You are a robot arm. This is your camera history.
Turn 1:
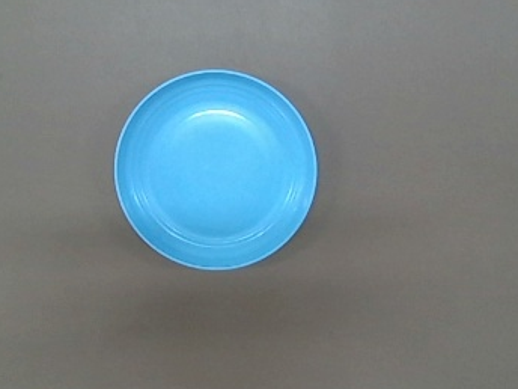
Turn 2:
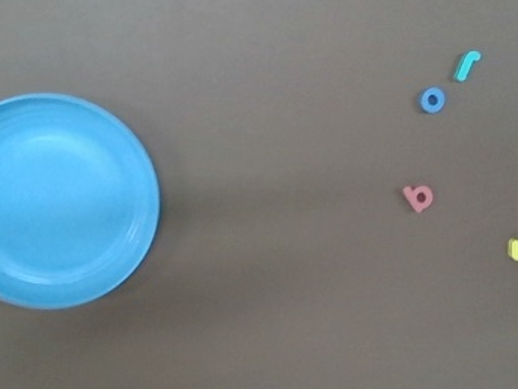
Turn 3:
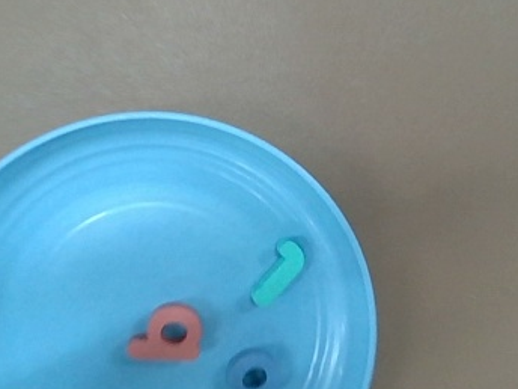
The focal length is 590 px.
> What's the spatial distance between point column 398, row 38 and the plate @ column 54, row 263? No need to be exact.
19cm
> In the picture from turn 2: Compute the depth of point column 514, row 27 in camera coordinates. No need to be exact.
61cm
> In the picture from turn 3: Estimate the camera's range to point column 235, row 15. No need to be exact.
27cm
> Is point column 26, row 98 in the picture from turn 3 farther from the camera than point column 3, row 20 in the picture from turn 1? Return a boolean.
false
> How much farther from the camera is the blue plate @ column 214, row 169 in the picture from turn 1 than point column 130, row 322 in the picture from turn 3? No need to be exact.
32cm
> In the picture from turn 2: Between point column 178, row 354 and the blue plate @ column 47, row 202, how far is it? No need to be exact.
20cm
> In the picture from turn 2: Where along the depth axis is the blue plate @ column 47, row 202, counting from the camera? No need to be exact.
54cm
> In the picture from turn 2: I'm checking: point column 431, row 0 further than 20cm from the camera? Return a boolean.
true
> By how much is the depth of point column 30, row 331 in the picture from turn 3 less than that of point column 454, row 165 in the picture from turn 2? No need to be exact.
37cm
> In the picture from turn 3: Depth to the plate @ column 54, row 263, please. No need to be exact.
25cm
